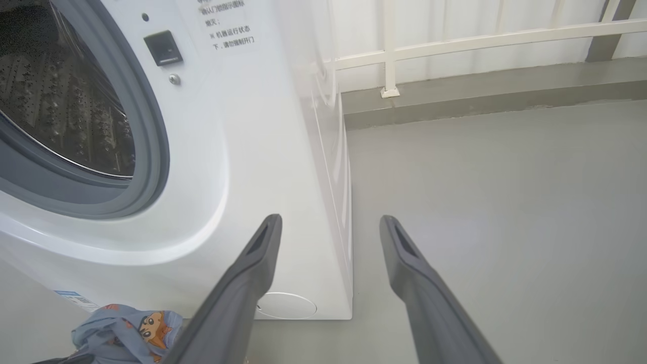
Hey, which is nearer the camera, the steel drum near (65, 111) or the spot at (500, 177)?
The steel drum near (65, 111)
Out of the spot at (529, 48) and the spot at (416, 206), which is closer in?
The spot at (416, 206)
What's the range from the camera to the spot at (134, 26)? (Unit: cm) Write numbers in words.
Seventeen centimetres
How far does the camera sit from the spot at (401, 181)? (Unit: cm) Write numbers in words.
Seventy-one centimetres
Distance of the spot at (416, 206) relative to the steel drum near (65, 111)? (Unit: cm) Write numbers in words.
Seventy-seven centimetres
